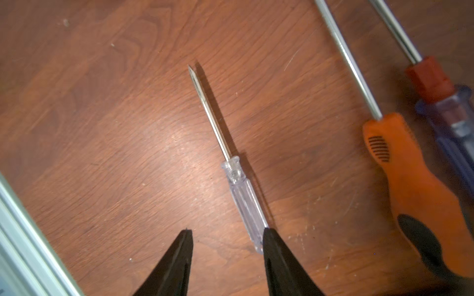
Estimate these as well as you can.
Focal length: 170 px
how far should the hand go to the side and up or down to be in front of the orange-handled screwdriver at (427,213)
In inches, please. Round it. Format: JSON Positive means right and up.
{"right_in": 4, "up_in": 1}

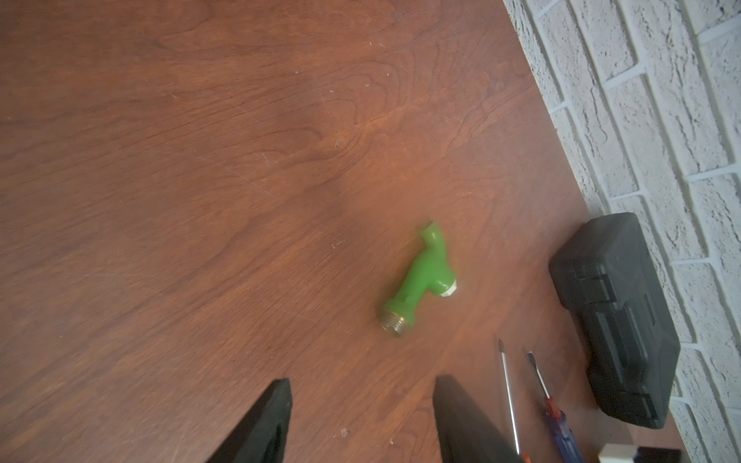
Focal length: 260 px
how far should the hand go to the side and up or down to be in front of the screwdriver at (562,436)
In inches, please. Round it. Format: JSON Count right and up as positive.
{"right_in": 9, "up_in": -10}

